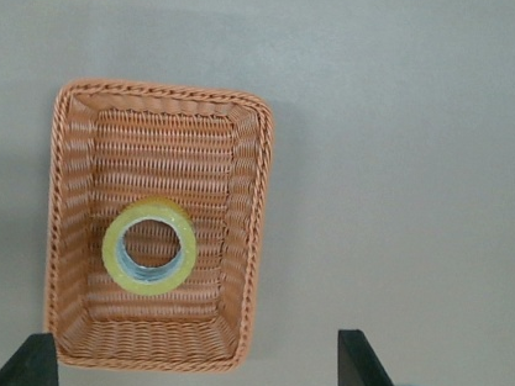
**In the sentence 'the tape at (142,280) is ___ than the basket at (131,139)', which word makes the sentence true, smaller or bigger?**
smaller

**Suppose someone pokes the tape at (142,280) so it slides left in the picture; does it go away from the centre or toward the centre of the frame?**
away from the centre

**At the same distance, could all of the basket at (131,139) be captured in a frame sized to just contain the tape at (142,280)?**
no

